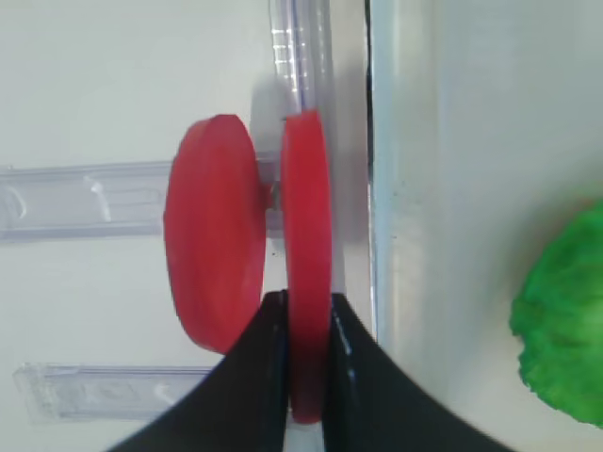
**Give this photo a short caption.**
Red shapes above a white surface

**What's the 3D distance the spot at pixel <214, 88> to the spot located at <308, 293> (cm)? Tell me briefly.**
Straight line: 12.0 cm.

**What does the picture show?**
A close view of two red shapes above a white surface with clear plastic strips, with a black V-shaped part at the bottom and a crumpled green item at the right edge.

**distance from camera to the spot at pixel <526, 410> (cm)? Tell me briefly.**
Roughly 23.0 cm.

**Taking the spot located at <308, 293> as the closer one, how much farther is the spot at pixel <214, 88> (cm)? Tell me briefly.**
Just about 9.4 cm.

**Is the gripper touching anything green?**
No, nothing green

